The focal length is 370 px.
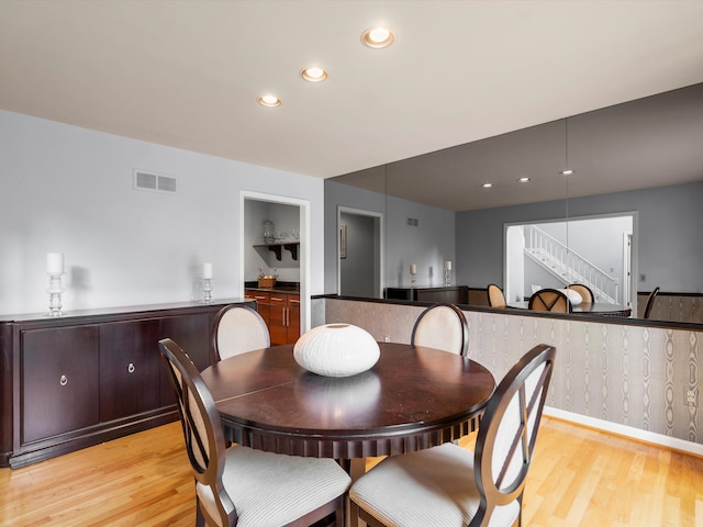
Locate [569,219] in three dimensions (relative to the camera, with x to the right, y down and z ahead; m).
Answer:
(1.75, -0.36, 3.00)

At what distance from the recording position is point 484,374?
168cm

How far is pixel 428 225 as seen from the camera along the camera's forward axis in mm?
3994

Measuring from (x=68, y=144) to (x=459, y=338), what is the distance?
3286mm

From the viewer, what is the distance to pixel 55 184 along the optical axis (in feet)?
9.43

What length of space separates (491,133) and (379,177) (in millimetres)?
1458

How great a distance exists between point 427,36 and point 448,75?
426mm

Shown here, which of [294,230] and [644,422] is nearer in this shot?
[644,422]

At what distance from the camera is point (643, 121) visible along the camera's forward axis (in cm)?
265

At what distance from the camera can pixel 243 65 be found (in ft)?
6.93

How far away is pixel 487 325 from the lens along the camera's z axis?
3.38 meters

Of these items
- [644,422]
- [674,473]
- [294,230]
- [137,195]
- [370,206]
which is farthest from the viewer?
[294,230]

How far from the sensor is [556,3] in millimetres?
1621

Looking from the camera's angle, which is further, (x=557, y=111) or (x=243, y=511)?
(x=557, y=111)

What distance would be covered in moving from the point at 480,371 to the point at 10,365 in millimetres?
2805

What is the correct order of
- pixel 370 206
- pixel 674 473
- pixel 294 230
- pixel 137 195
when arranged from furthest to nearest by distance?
pixel 294 230 > pixel 370 206 > pixel 137 195 > pixel 674 473

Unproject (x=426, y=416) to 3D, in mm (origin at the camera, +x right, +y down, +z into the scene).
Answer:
(245, 499, 1216)

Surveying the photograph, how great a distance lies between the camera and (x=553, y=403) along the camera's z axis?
3004 millimetres

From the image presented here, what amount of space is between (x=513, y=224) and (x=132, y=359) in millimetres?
3323

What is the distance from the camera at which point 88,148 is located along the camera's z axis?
120 inches

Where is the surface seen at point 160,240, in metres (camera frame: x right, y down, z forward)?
(-1.77, -0.21, 3.46)

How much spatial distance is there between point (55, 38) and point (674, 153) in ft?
12.6

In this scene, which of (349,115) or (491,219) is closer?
(349,115)
